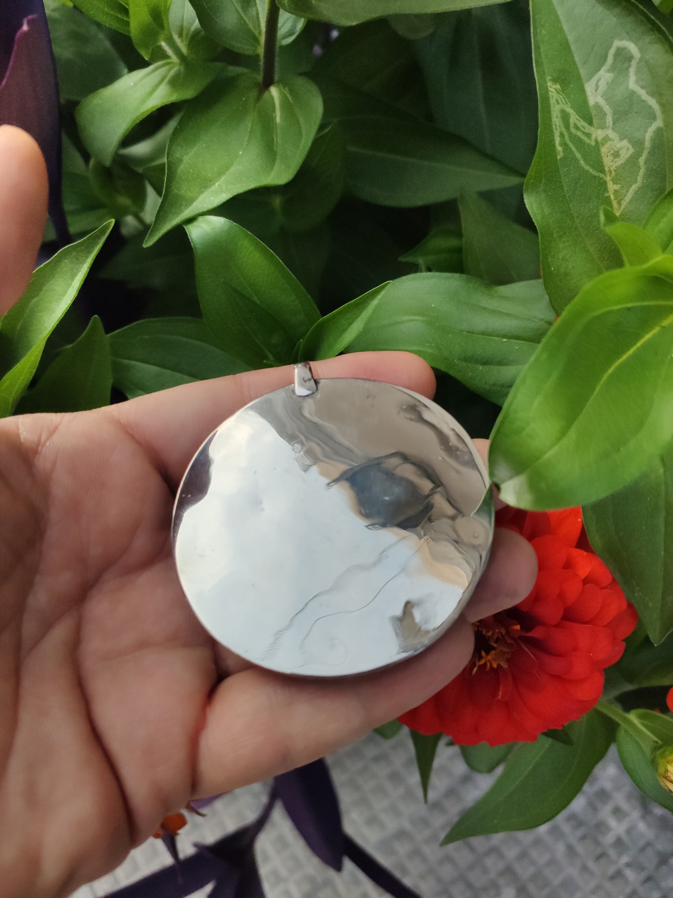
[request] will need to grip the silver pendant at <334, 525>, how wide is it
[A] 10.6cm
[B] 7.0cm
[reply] [B]
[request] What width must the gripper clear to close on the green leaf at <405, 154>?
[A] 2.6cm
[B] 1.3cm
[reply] [A]
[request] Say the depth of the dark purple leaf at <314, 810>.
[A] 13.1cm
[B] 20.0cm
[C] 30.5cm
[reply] [C]
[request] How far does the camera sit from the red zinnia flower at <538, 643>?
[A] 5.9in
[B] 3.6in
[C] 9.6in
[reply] [C]
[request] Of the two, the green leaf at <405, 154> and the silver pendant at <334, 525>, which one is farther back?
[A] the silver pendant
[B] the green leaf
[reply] [B]
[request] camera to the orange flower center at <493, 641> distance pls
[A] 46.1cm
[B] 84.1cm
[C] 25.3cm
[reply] [C]
